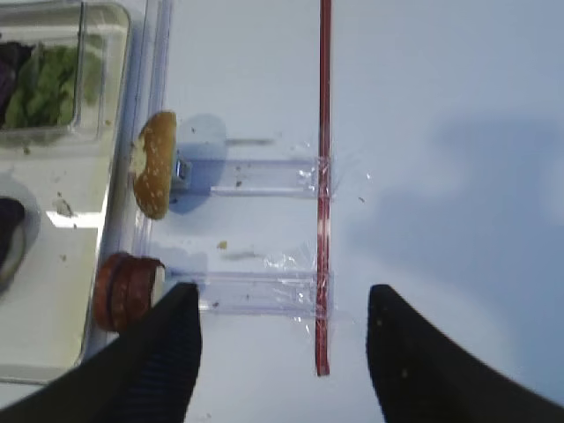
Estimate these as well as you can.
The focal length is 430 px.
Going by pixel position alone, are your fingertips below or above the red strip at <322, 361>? The fingertips appear above the red strip at <322, 361> in the camera image.
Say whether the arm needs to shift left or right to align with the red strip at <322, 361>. I'd say right.
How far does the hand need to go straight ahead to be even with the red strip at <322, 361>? It's 0.186 meters.
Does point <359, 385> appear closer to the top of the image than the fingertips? No.
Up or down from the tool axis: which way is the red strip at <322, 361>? The gripper should go down.
